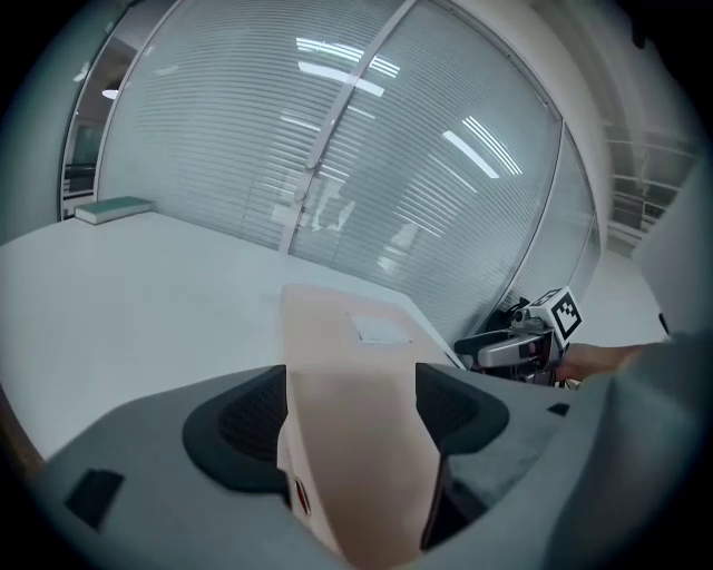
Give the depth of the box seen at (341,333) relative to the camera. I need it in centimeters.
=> 18.8 centimeters
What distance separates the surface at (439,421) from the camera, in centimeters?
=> 5.9 centimeters
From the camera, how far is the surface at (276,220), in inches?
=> 19.2 inches
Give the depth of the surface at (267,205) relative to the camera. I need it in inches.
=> 18.2 inches
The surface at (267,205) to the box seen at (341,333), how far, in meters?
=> 0.486 meters
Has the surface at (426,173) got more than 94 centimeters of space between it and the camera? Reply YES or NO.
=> NO
